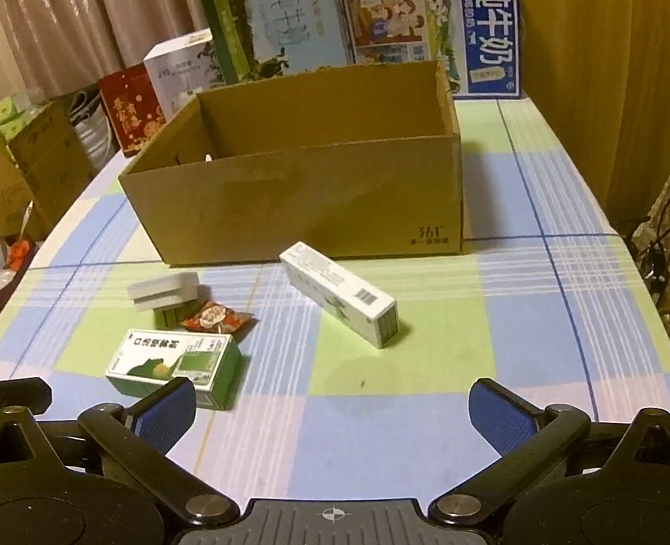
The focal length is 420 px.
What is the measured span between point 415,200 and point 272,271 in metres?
0.16

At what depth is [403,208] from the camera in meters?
0.37

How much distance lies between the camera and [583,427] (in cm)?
7.5

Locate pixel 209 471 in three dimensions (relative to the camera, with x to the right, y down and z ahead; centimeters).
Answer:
(-9.3, 14.7, 28.4)

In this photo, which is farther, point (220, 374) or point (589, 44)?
point (589, 44)

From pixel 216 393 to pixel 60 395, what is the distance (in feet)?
0.63

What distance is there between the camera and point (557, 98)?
709mm

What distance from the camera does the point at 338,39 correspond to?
58.3 centimetres

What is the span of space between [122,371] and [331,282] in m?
0.20

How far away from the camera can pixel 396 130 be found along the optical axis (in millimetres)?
533

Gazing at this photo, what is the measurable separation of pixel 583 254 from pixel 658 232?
525mm

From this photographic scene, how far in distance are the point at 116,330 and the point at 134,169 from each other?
171mm

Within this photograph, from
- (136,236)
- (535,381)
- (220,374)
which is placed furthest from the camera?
(136,236)

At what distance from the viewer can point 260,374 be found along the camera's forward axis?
34.5 cm

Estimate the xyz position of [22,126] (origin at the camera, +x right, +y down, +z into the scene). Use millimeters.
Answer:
(-1124, -529, 1178)

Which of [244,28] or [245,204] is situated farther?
[244,28]

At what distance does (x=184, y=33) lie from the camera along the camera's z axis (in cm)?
138.6

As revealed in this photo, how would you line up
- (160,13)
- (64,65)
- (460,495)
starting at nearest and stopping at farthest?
(460,495), (160,13), (64,65)

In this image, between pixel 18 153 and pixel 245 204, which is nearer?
pixel 245 204

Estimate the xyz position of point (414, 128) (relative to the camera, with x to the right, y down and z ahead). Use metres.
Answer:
(0.102, -0.186, 0.528)

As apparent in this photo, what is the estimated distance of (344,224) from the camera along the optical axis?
394 millimetres

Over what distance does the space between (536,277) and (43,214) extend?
4.389 ft

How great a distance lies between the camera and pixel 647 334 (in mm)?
291
